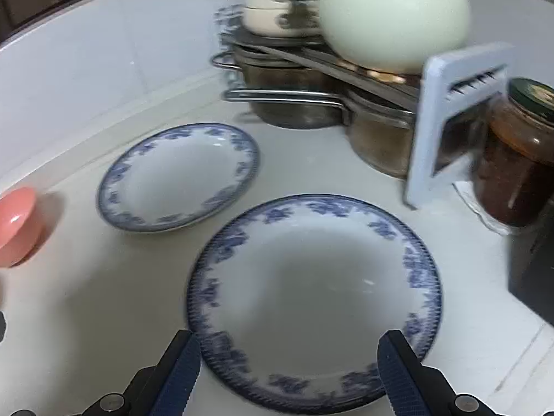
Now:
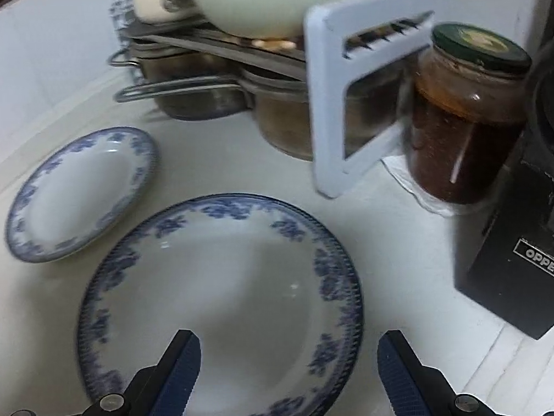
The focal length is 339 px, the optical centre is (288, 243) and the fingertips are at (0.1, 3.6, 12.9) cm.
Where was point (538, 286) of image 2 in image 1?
out of view
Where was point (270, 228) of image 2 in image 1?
[366, 227]
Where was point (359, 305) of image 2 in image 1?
[439, 293]
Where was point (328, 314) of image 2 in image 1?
[414, 298]
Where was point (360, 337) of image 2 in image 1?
[439, 317]
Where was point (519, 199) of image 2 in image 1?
out of view
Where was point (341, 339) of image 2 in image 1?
[425, 318]
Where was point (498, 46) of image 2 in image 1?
out of view
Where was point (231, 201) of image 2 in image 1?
[332, 201]
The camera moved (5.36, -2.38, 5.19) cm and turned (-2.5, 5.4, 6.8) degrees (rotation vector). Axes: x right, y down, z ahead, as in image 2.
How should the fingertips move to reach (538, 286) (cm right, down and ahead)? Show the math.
In image 1: out of view, so can't triangulate
Depth ≈ 16.6 cm
Right of the camera ≈ 15.3 cm
Down from the camera ≈ 2.7 cm
From the fingertips = (right, down, depth) - fingertips = (15.3, 2.7, 16.6) - (0.1, 3.6, 12.9) = (15.2, -0.9, 3.7) cm
Between the fingers? no
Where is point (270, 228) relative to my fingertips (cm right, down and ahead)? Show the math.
In image 1: (366, 227)
Lens distortion: small
With the camera's turn undone = (366, 227) rotated by (2.5, -5.4, -6.8) degrees = (330, 205)
Disparity in x = 330 - 270 = 60 px
Pixels from centre = 330 - 288 = 42 px
Depth = (focal length × move right - pixels from centre × move ahead) / disparity = (339 × 5.36 - 42 × 5.19) / 60 = (1817.04 - 217.98) / 60 = 1599.06 / 60 = 26.7 cm
Right of the camera = (x - centre x) × depth / focal length = (270 - 288) × 26.7 / 339 = -1.4 cm
Down from the camera = (y - centre y) × depth / focal length = (228 - 243) × 26.7 / 339 = -1.2 cm
From the fingertips = (right, down, depth) - fingertips = (-1.4, -1.2, 26.7) - (0.1, 3.6, 12.9) = (-1.5, -4.8, 13.8) cm
Between the fingers? no
